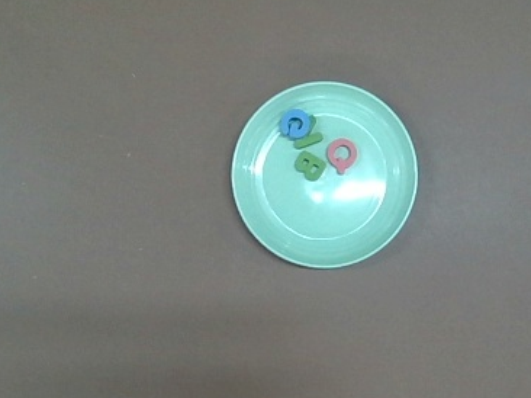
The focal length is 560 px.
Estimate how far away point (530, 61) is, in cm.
61.9
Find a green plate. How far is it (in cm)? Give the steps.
Pixel: (332, 221)
Endpoints: (232, 175), (417, 175)
Span in pixels = 417 − 232 = 185 px
Actual span ≈ 19.7 cm
Depth = focal length × actual span / span in pixels = 560 × 19.7 / 185 = 59.6 cm
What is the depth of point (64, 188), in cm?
62.2
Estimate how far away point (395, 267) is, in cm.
62.4
